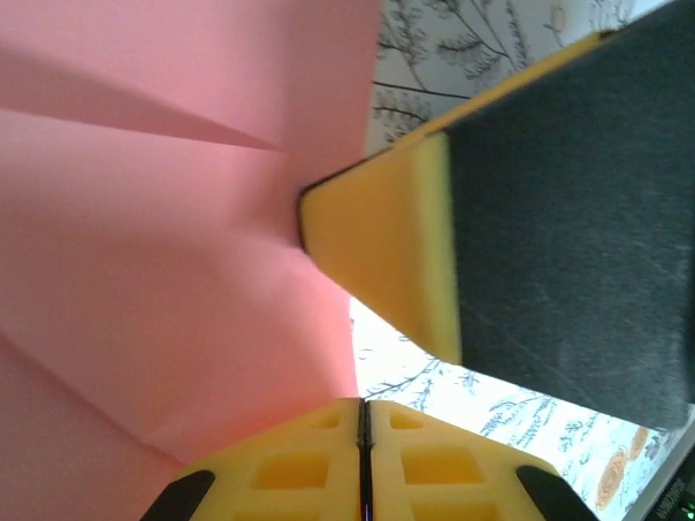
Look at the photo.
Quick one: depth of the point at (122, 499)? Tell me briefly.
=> Estimated at 3.3 inches.
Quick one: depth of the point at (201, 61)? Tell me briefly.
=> Estimated at 3.0 inches.
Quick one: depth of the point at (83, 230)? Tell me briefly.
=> Estimated at 2.8 inches.
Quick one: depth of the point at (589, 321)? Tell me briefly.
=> Estimated at 2.4 inches.
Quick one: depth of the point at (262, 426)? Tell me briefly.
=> Estimated at 3.9 inches.
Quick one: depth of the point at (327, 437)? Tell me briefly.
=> Estimated at 2.9 inches.
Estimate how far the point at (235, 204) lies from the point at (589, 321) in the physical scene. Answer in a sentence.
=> It comes to 2.5 inches.
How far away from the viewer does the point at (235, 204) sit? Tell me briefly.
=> About 3.3 inches.
